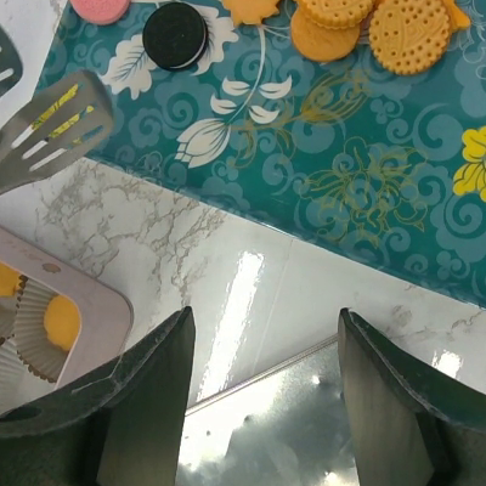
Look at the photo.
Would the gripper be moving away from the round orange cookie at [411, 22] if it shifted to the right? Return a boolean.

False

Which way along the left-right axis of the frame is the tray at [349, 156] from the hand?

right

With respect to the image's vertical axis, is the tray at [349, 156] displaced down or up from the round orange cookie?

down

